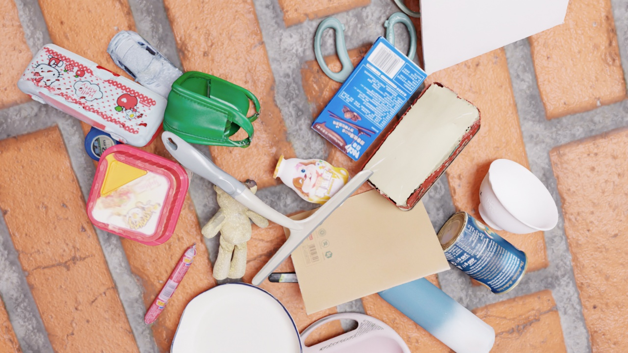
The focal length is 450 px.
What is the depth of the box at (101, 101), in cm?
61.9
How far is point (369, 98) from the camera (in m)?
0.623
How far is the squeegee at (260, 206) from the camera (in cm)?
57.5
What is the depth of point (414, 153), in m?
0.580
